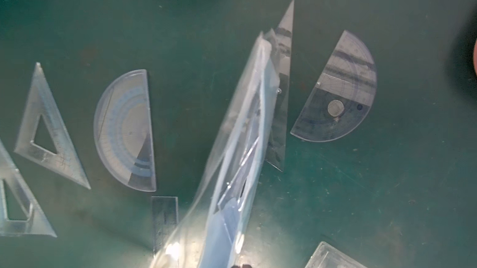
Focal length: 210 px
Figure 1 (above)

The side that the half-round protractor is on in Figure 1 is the right.
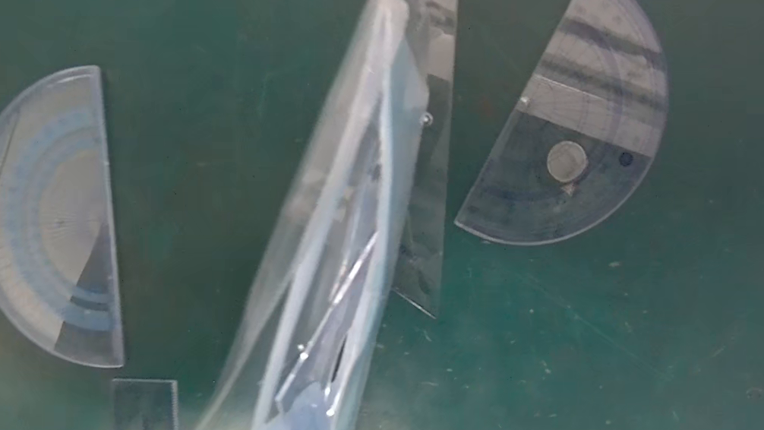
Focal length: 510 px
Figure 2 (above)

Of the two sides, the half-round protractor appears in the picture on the right.
